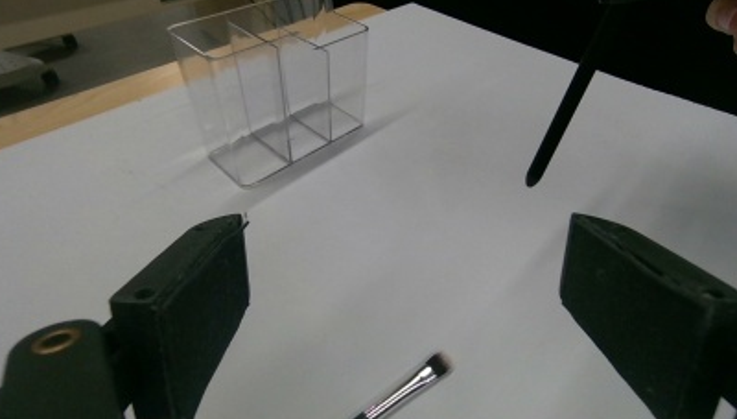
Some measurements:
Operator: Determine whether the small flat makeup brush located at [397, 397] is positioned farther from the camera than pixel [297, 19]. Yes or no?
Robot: no
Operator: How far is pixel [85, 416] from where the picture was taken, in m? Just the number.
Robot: 0.047
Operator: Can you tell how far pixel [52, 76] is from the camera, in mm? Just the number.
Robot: 1548
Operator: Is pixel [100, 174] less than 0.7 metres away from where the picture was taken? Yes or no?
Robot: yes
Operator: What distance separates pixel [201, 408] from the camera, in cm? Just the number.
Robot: 18.9
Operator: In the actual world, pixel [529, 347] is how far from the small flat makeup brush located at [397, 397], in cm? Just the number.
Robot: 7.8
